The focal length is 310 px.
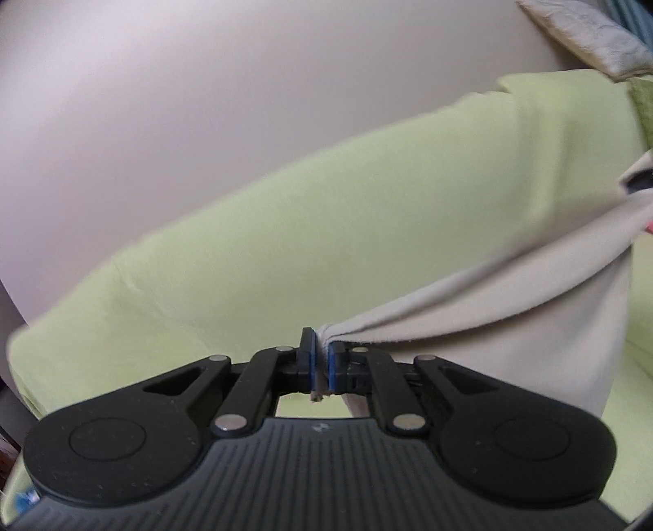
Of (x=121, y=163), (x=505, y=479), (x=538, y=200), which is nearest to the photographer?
(x=505, y=479)

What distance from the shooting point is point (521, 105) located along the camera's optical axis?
0.394 m

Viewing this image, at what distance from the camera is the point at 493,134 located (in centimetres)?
40.7

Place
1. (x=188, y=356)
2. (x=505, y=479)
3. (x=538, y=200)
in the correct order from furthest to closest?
(x=188, y=356)
(x=538, y=200)
(x=505, y=479)

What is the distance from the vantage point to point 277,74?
606mm

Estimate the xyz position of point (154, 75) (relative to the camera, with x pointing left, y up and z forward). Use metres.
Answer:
(0.419, 0.469, 0.577)

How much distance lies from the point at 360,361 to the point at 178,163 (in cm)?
72.7

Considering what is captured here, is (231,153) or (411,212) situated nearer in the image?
(411,212)

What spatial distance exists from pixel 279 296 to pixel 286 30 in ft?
1.984

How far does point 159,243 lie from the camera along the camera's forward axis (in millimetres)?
488

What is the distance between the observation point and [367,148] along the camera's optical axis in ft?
1.447

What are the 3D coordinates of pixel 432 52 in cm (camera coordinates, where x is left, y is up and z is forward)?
(-27.5, 52.1, 59.0)

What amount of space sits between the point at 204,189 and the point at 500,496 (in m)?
0.763

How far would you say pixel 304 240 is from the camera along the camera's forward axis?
45.8 cm

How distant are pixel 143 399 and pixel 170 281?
0.477 m

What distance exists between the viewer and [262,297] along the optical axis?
0.483 meters

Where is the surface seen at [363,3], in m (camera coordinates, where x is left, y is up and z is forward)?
(-0.102, 0.631, 0.541)

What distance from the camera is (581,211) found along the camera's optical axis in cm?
45.3

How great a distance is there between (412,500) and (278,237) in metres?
0.435

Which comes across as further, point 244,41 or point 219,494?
point 244,41

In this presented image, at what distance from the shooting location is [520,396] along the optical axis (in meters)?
0.061

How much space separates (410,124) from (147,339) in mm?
632
